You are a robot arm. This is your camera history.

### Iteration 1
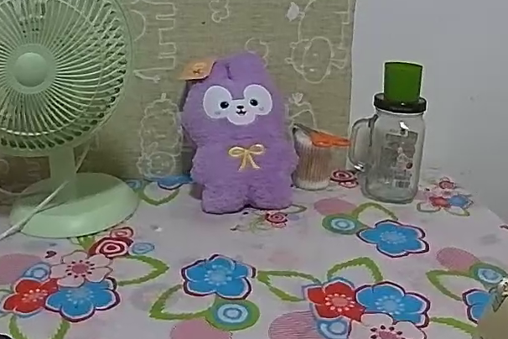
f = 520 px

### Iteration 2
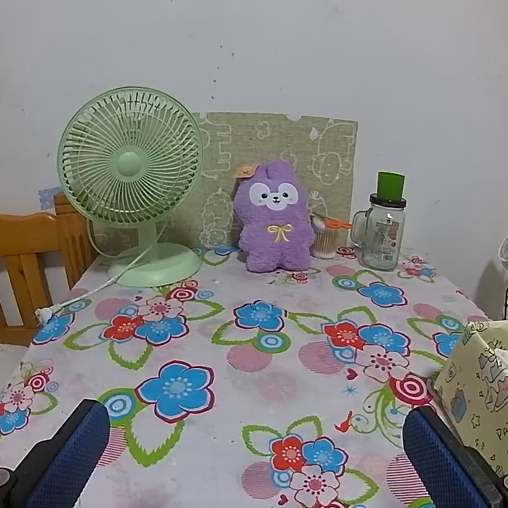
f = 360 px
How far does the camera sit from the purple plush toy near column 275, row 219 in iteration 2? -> 61.7 cm
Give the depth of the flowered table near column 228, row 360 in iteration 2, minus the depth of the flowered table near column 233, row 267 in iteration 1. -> -12.8 cm
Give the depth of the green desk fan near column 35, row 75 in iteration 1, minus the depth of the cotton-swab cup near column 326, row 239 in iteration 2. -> -20.8 cm
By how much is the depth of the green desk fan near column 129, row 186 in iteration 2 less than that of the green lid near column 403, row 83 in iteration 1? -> 18.0 cm
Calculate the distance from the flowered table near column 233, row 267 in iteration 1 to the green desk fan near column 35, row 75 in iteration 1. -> 28.4 cm
